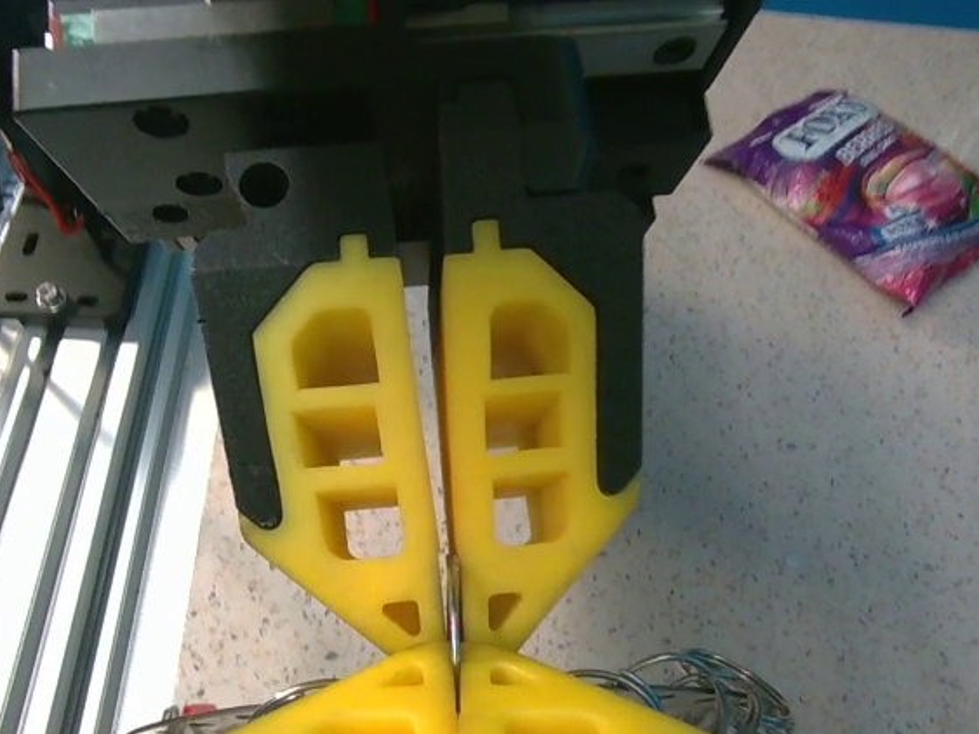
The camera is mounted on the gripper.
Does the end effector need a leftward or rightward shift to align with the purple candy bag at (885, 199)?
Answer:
Right.
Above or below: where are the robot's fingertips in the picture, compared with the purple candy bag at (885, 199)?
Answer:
Below.
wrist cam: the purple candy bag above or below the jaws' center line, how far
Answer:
1.4 centimeters up.
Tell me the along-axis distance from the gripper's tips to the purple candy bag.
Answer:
About 36.1 centimeters.
